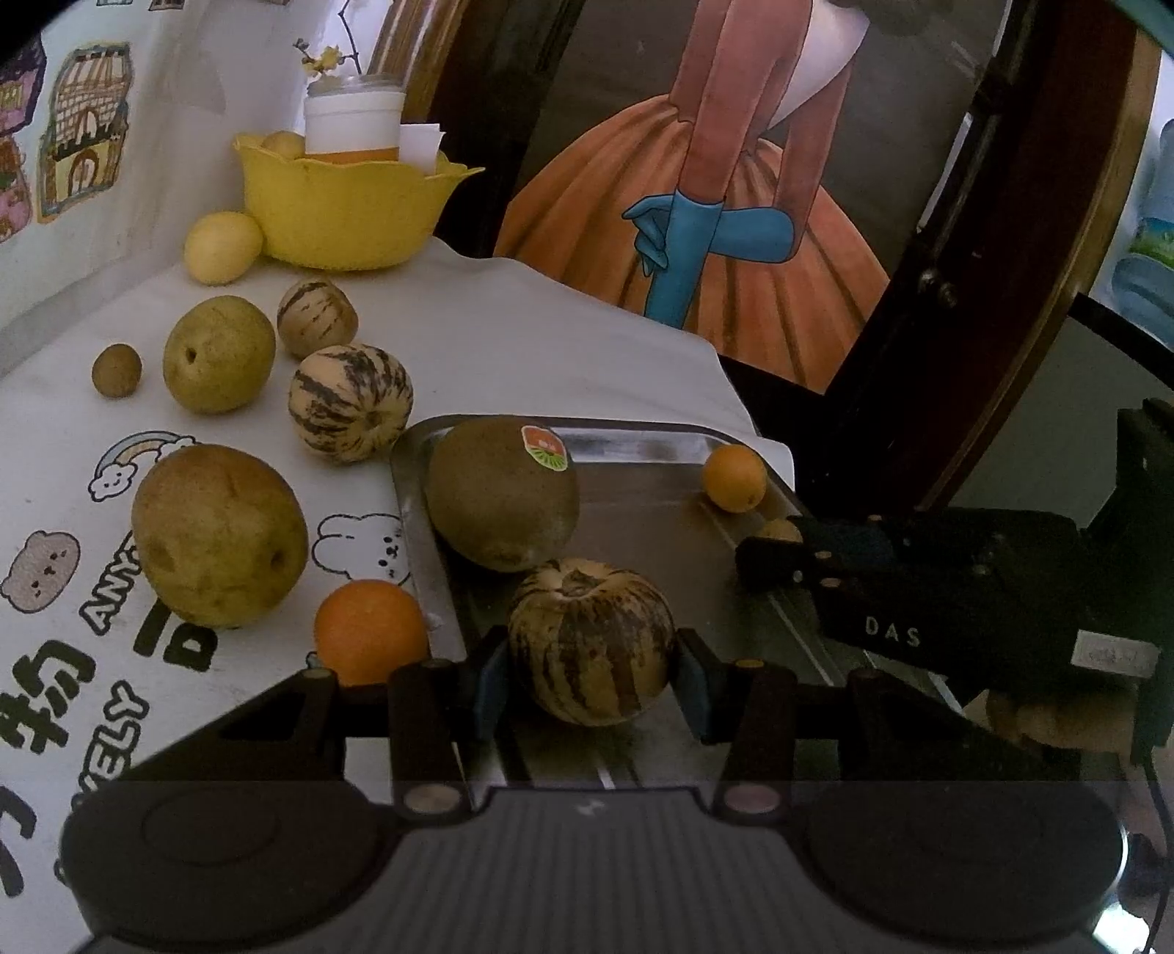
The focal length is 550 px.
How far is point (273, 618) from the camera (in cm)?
14.9
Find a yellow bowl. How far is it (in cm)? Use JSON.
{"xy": [328, 216], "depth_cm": 31.3}
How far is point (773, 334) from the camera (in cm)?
79.9
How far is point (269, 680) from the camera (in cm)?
13.3
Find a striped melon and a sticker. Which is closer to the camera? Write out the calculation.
Striped melon: at (593, 634), depth ≈ 12.8 cm
Sticker: at (544, 445), depth ≈ 18.8 cm
Comparison: 12.8 < 18.8
Closer to the camera: striped melon
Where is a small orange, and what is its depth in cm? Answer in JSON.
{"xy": [368, 627], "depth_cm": 13.5}
